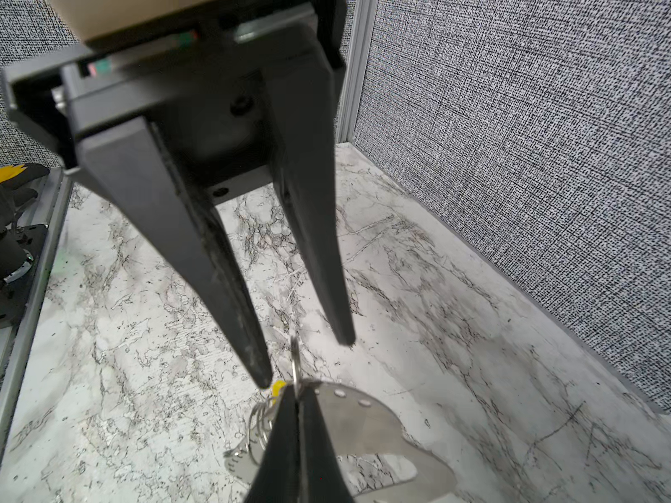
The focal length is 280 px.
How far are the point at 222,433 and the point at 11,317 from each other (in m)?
0.322

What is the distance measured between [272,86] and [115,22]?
1.72 inches

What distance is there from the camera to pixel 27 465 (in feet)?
0.803

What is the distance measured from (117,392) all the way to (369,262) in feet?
1.307

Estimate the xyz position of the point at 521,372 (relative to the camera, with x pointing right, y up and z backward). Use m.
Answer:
(0.244, -0.150, -0.414)

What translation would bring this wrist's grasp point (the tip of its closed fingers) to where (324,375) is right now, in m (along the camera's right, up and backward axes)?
(-0.003, -0.099, -0.266)

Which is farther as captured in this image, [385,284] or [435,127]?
[435,127]

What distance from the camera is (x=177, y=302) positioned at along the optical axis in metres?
0.393

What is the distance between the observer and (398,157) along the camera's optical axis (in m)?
0.747

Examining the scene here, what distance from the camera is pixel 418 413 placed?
1.155 feet

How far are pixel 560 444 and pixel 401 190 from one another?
49.1 centimetres

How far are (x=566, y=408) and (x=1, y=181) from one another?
984 millimetres

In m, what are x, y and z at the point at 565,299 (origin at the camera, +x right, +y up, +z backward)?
(0.363, -0.070, -0.504)

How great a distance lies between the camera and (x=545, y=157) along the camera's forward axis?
48.7cm

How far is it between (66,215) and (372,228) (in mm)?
594

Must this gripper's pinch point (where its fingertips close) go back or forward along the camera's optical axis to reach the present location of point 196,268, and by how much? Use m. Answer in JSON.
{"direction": "back", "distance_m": 0.020}

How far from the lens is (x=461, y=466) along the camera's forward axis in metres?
0.323

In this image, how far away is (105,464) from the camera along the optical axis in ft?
0.848

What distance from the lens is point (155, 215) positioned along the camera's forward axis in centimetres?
7.0

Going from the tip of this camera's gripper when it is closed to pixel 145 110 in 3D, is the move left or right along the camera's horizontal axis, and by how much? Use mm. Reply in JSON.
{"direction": "left", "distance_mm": 37}

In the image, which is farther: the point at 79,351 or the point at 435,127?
the point at 435,127

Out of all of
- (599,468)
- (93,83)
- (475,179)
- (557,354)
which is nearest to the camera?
(93,83)

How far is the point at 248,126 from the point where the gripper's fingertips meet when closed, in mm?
91

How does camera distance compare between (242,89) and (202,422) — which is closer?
(242,89)

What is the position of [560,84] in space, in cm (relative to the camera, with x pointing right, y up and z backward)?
(32.4, 22.9, -44.7)

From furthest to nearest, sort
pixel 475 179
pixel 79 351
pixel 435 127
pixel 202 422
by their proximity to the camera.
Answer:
1. pixel 435 127
2. pixel 475 179
3. pixel 79 351
4. pixel 202 422

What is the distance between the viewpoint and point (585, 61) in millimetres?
419
